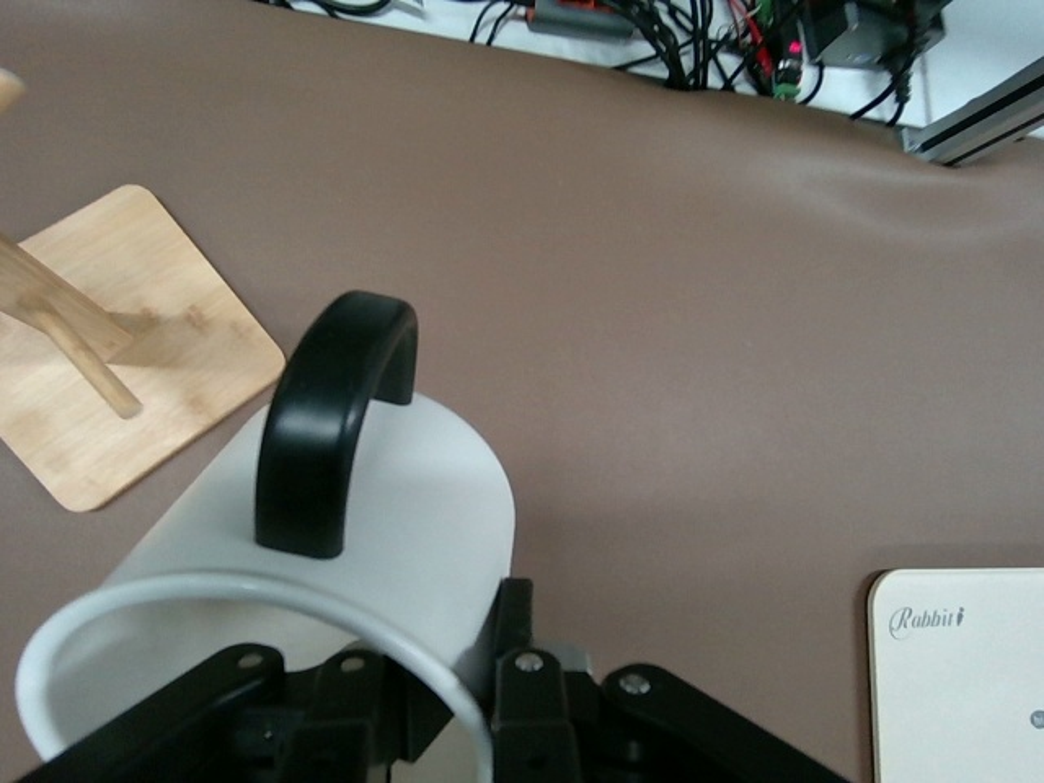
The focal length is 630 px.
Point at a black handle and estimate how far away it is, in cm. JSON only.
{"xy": [333, 420], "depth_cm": 10.9}
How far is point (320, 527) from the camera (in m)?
0.114
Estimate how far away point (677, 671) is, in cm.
49.5
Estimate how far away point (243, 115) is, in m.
0.456
